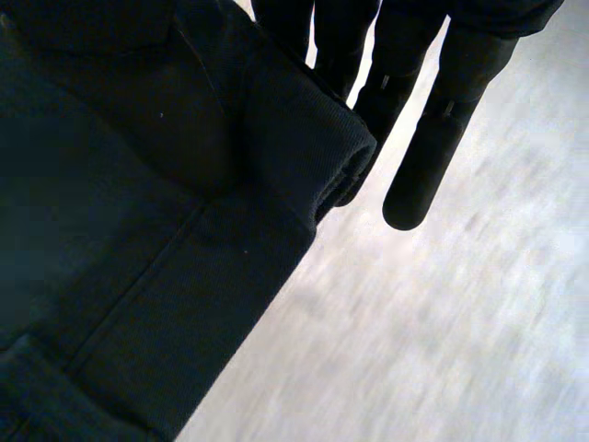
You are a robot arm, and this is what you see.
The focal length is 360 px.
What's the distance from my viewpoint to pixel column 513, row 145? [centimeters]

64.5

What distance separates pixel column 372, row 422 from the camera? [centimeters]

47.8

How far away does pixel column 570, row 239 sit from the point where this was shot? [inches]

23.4

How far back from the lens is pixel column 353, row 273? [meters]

0.558

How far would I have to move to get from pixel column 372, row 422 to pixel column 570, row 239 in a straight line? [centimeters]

44.1

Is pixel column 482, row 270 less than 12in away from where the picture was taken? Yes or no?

No.

